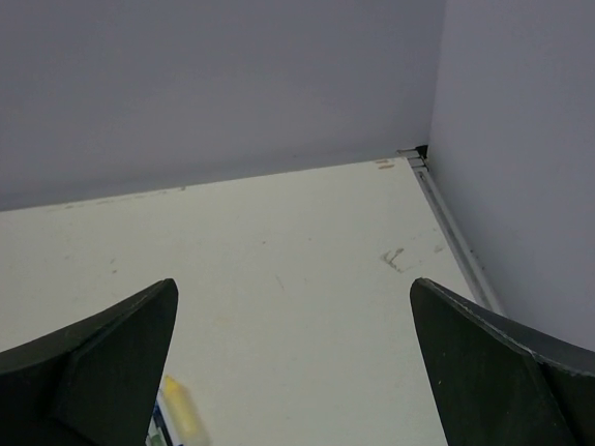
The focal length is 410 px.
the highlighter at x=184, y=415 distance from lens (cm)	46.8
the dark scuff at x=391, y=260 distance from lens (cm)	61.7
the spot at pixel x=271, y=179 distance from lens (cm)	79.7
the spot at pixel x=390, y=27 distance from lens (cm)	67.4
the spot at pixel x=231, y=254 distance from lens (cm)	66.0
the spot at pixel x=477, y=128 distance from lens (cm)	60.5
